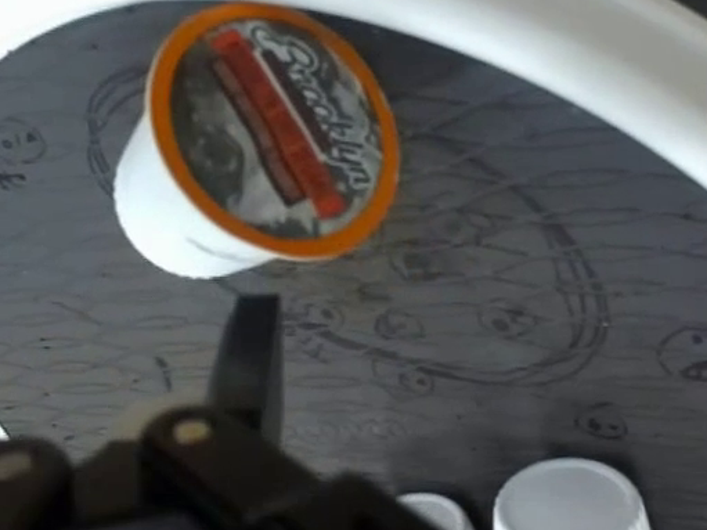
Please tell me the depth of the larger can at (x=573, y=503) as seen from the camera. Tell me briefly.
Along the camera's viewing axis, the larger can at (x=573, y=503) is 24.6 cm out.
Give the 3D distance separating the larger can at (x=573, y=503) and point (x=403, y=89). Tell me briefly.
The straight-line distance between the larger can at (x=573, y=503) and point (x=403, y=89) is 11.1 cm.
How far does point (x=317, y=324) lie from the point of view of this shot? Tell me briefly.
From where the picture was taken, point (x=317, y=324) is about 26.3 cm away.
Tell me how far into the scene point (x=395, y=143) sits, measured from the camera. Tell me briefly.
The depth of point (x=395, y=143) is 20.7 cm.
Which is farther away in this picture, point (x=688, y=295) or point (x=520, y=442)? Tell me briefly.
Of point (x=688, y=295) and point (x=520, y=442), the one sitting further away is point (x=520, y=442).
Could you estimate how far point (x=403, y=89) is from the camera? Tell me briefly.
From where the picture was taken, point (x=403, y=89) is about 20.1 cm away.
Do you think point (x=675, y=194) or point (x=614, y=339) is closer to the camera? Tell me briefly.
Of point (x=614, y=339) and point (x=675, y=194), the one nearer the lens is point (x=675, y=194).
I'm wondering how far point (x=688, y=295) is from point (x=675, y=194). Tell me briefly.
The distance from point (x=675, y=194) to point (x=688, y=295) is 2.8 cm.
